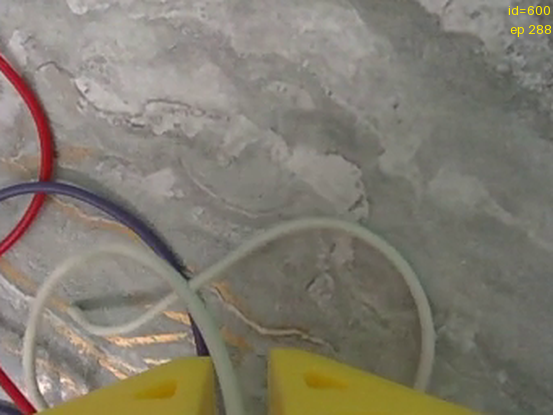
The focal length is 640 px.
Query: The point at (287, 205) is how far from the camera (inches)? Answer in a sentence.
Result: The estimated depth of the point at (287, 205) from the camera is 4.0 in.
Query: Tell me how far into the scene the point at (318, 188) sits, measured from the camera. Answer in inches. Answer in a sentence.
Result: From the viewpoint of this photo, the point at (318, 188) is 3.9 in away.
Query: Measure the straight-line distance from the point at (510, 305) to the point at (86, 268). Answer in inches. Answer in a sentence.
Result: The real-world distance between the point at (510, 305) and the point at (86, 268) is approximately 2.7 in.
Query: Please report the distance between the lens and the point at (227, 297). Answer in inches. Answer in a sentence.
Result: From where the picture was taken, the point at (227, 297) is about 4.2 in away.
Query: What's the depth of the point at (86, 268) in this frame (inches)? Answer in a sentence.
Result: The estimated depth of the point at (86, 268) from the camera is 4.4 in.
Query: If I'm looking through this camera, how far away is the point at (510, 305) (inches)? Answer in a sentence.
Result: The point at (510, 305) appears at a camera distance of 3.8 in.
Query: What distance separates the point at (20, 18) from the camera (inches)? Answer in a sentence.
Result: The camera's distance to the point at (20, 18) comes out to 4.2 in.
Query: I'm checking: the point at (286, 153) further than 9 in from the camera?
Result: Nope
